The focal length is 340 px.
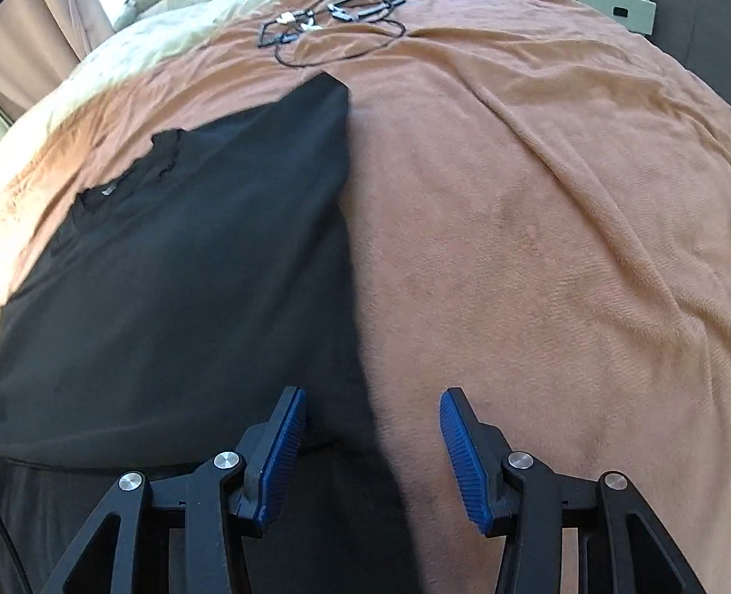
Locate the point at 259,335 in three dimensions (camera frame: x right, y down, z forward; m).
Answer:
(-0.055, 0.019, 0.174)

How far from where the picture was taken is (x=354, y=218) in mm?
220

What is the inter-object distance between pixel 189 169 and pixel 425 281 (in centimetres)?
22.8

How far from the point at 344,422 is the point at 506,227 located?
14.6 centimetres

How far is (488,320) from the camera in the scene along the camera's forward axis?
176 mm

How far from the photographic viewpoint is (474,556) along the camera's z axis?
0.380ft

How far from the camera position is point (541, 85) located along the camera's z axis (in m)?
0.242

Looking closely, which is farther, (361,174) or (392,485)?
(361,174)

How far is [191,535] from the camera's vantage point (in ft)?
0.163

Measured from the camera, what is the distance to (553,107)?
9.19 inches

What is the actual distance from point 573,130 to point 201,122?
1.249 ft

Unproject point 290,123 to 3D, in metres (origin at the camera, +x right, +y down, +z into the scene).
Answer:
(-0.063, -0.146, 0.263)

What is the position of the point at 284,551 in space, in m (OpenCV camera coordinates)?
(-0.036, 0.109, 0.120)

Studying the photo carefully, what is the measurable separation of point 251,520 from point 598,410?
15.7 centimetres

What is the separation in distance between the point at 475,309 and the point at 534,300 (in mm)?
34

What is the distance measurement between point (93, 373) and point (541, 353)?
0.274 metres

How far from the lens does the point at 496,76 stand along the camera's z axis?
0.255 m

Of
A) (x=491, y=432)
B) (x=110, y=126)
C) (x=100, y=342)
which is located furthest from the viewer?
(x=110, y=126)

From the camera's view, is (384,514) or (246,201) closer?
(384,514)

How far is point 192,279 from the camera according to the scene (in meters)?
0.195

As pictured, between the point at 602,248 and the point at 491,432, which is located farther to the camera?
the point at 602,248

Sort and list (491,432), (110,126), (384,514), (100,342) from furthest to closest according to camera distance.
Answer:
(110,126), (100,342), (384,514), (491,432)

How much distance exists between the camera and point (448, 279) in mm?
190
